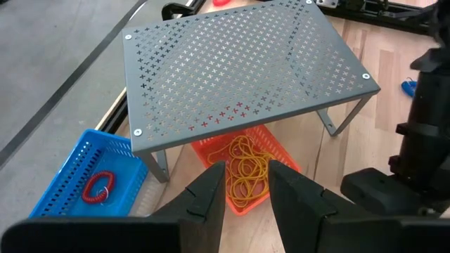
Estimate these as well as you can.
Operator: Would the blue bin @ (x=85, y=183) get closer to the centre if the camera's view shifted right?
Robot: no
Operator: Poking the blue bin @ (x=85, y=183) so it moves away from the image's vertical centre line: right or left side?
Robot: right
